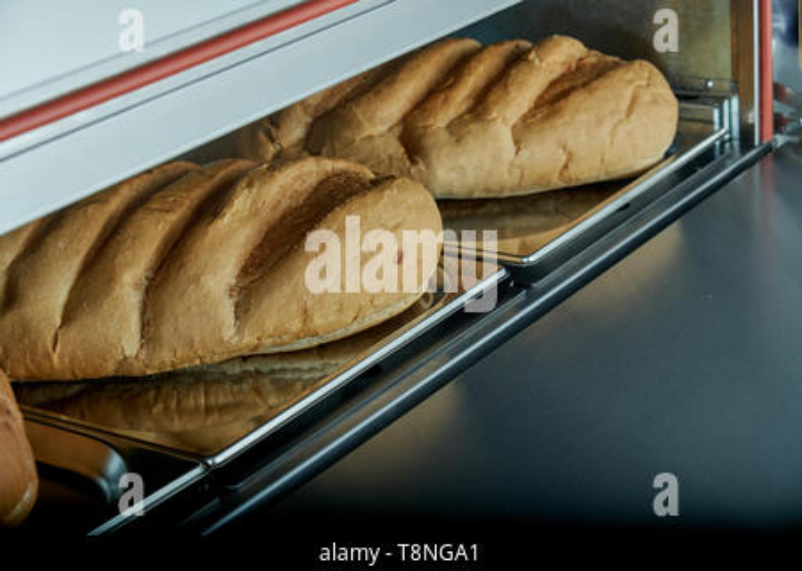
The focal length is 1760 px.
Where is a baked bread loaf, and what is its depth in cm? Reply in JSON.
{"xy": [491, 118], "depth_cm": 99.1}
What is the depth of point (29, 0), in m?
0.642
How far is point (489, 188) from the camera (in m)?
0.998
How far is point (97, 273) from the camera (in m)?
0.825
